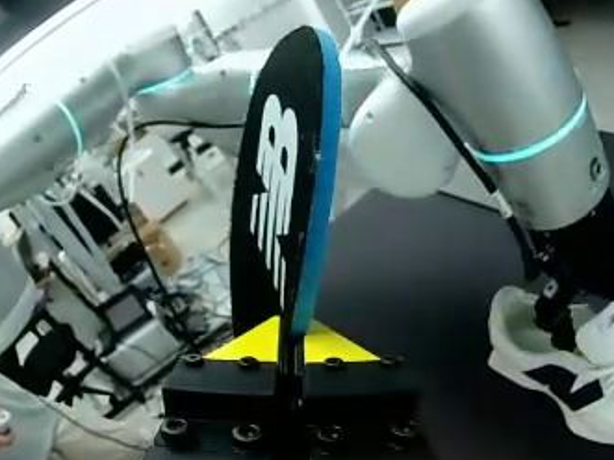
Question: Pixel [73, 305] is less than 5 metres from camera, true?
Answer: yes

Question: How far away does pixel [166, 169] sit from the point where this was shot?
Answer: approx. 3.69 metres

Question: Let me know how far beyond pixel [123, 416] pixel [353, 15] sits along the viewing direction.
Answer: approx. 2.75 metres

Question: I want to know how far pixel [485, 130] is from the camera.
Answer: approx. 0.23 metres

